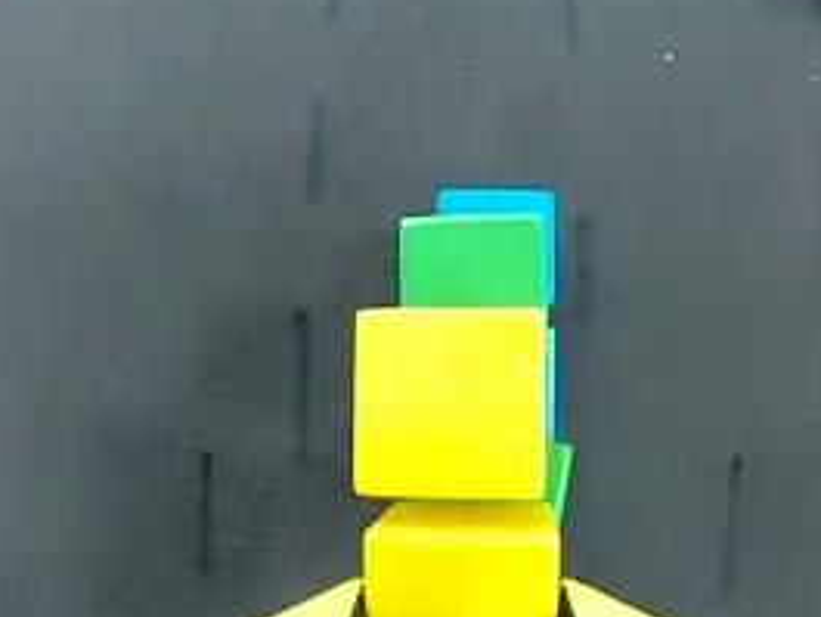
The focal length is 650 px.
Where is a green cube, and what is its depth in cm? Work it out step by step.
Pixel: (475, 252)
Opposite edges: (401, 260), (543, 260)
Size in pixels = 543 - 401 = 142 px
Physical size ≈ 3.0 cm
Depth = focal length · physical size / size in pixels = 650 · 3.0 / 142 = 13.7 cm
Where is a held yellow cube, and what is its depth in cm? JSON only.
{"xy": [463, 603], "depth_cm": 9.8}
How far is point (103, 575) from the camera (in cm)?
19.4
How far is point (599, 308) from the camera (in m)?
0.189
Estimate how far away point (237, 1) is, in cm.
21.2
